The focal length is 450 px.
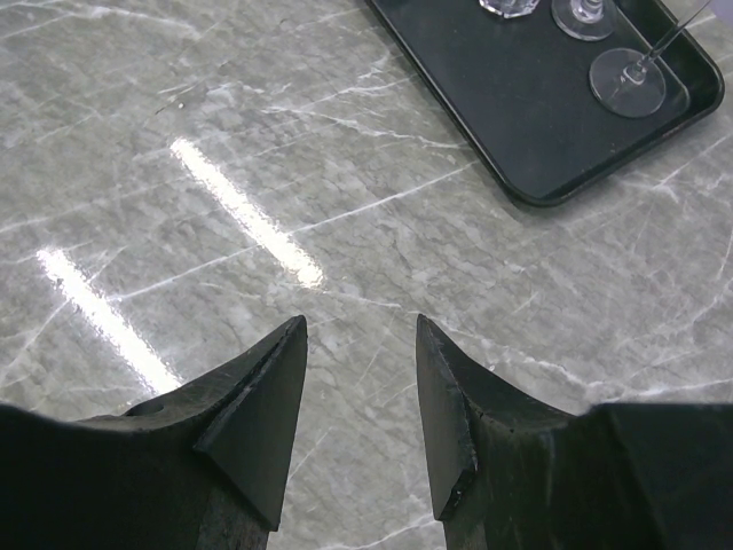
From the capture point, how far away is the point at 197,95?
0.378 metres

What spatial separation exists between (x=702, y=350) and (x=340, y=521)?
0.309m

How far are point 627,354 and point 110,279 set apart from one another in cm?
40.0

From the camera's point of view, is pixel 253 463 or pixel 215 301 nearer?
pixel 253 463

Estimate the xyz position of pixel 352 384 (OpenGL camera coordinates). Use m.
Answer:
(-0.017, -0.081, -0.329)

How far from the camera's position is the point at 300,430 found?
31.8 cm

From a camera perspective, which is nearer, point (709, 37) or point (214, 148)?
point (214, 148)

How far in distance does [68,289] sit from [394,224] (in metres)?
0.250

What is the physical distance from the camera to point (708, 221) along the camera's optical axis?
38.5 cm

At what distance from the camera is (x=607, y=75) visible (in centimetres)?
41.3

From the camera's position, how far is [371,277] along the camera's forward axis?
350 millimetres

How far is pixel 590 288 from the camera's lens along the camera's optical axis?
14.24 inches

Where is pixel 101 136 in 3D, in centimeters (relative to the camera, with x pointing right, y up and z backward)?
(-22.2, 11.0, -36.2)

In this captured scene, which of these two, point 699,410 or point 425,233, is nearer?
point 699,410

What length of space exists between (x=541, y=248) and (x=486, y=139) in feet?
0.343

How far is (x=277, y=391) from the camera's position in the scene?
4.27 inches

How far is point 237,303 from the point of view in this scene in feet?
1.105
